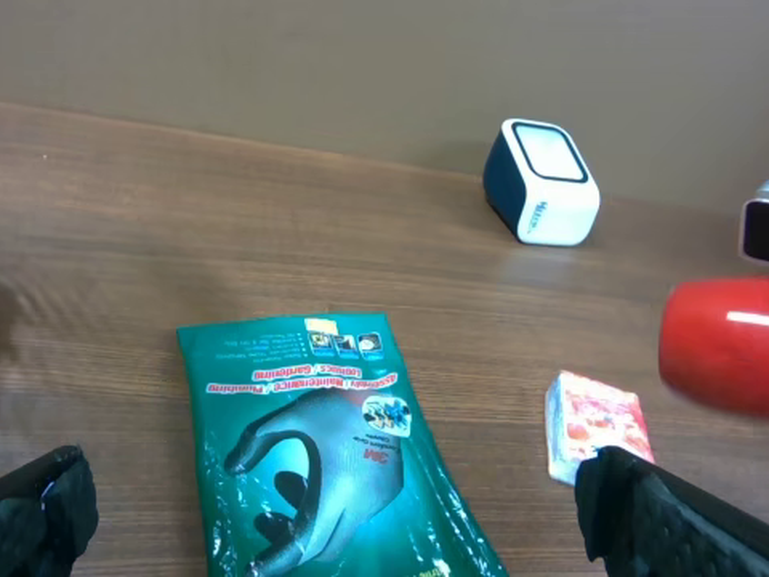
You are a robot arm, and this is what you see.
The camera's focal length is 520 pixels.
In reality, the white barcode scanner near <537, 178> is 11.9 centimetres wide.
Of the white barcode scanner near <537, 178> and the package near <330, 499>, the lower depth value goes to the package.
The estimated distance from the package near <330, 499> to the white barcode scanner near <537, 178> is 38.9 centimetres.
